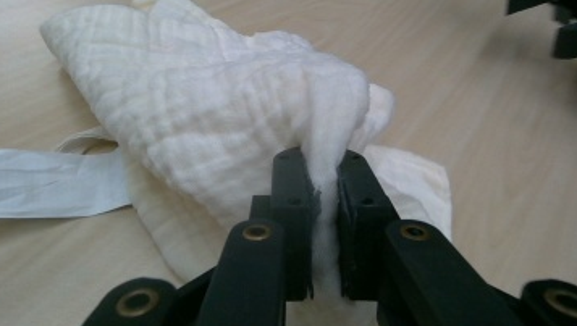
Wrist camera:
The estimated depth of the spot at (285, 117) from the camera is 0.12 m.
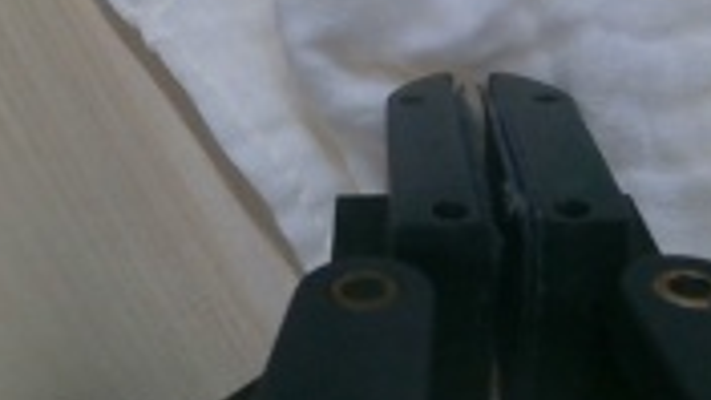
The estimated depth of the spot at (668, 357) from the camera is 0.06 m.
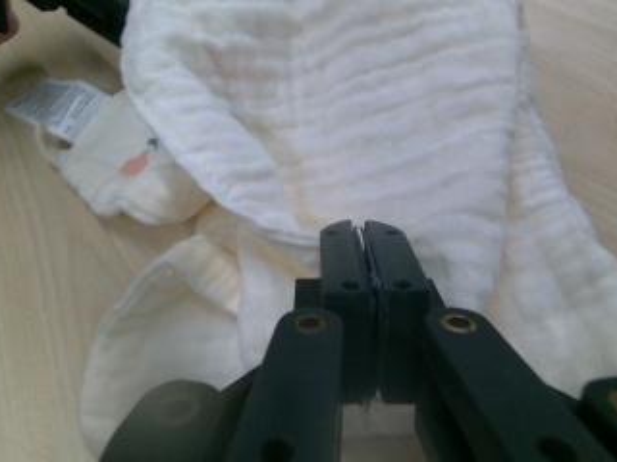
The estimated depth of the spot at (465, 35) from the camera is 0.13 m.
